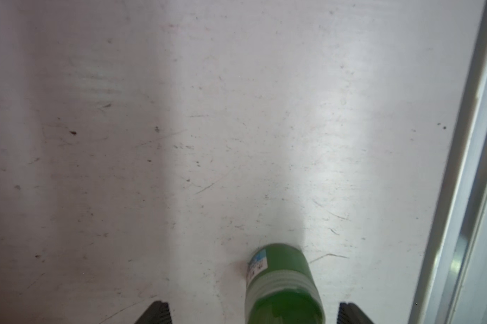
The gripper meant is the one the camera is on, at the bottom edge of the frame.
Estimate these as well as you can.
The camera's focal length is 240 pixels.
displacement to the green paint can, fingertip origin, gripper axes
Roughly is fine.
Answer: right by 0.01 metres, up by 0.01 metres, back by 0.00 metres
